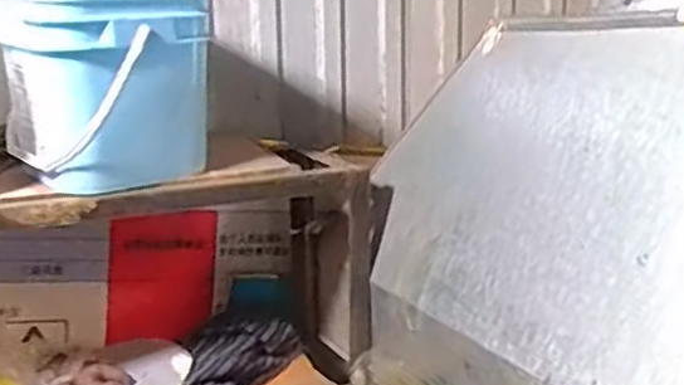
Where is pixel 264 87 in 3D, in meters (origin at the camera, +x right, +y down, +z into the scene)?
(-0.108, -0.147, 1.174)

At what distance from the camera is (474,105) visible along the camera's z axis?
0.96 meters

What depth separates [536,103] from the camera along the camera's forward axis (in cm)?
86.2

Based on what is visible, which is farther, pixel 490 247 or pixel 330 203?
pixel 330 203

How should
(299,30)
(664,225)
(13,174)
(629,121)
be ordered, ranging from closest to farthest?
(664,225)
(629,121)
(13,174)
(299,30)

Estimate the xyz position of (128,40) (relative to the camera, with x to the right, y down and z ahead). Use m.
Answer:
(-0.215, -0.153, 0.846)

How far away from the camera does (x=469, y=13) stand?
1.34m

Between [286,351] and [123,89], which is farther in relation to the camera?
[286,351]

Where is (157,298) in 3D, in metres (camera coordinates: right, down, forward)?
(-0.265, 0.153, 1.195)

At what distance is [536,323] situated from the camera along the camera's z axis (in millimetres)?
764

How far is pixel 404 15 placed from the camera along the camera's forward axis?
1308mm

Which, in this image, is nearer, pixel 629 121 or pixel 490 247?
pixel 629 121

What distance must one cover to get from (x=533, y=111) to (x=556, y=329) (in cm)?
24.1

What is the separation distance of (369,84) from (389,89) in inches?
1.27

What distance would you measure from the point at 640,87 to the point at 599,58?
0.07 meters

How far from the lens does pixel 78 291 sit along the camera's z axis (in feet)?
3.68

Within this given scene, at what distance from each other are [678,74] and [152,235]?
28.00 inches

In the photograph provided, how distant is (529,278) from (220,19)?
66.6cm

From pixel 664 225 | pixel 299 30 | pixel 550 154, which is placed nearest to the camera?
pixel 664 225

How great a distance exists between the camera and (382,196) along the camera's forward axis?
105.8 cm

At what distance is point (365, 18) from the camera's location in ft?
4.19

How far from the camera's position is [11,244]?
1.05m

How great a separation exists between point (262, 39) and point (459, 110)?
0.39m
